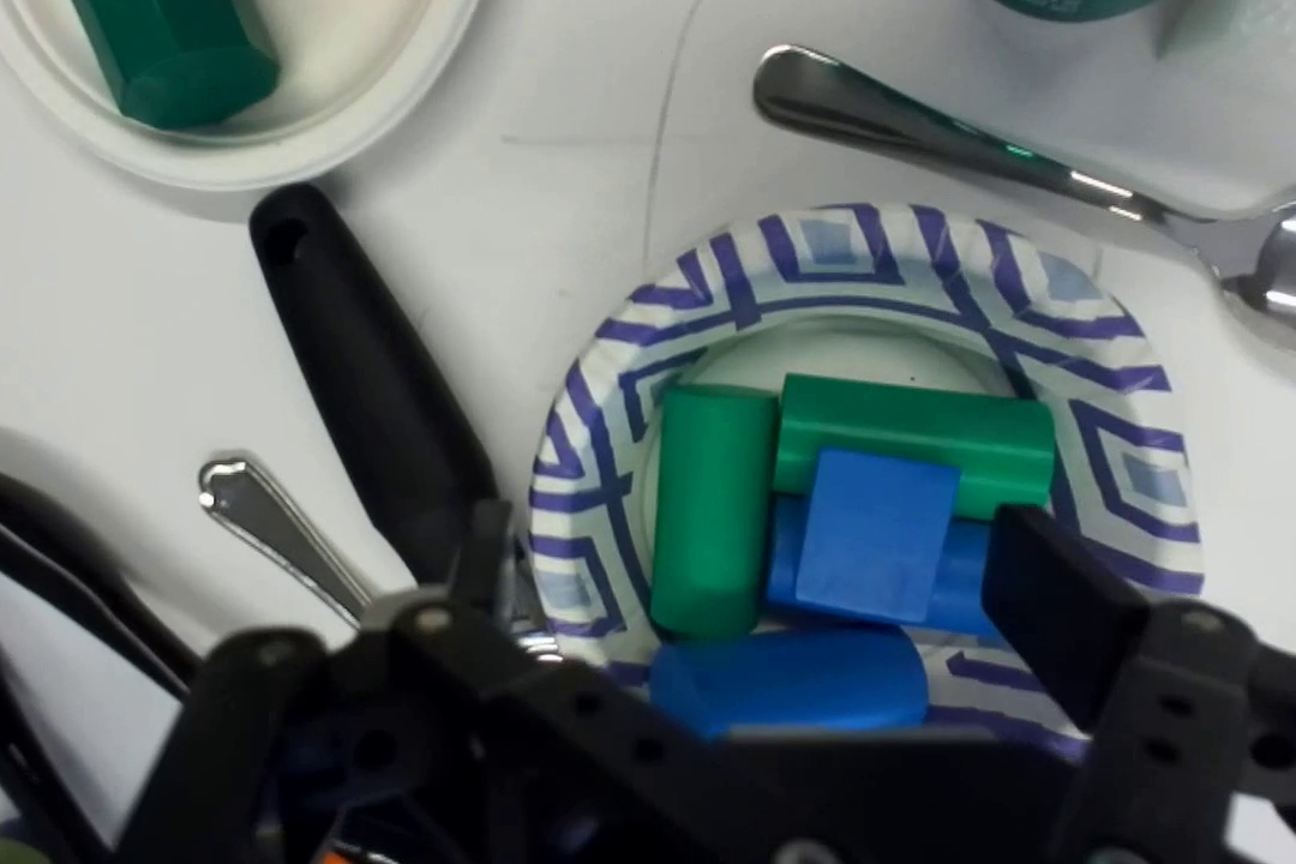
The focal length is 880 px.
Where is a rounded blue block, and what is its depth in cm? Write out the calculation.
Pixel: (785, 679)
Endpoints: (648, 686), (924, 674)
Apparent span = sqrt((924 - 648)^2 + (686 - 674)^2) = 276 px
True span ≈ 6.1 cm
Distance = focal length * true span / apparent span = 880 * 6.1 / 276 = 19.4 cm
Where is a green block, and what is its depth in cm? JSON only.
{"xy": [187, 61], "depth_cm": 20.6}
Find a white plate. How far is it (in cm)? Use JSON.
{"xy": [341, 138], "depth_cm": 22.5}
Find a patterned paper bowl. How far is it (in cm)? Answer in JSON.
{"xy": [1135, 481], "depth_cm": 18.2}
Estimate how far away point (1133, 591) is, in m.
0.13
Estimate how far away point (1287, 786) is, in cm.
11.5
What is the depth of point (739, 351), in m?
0.23
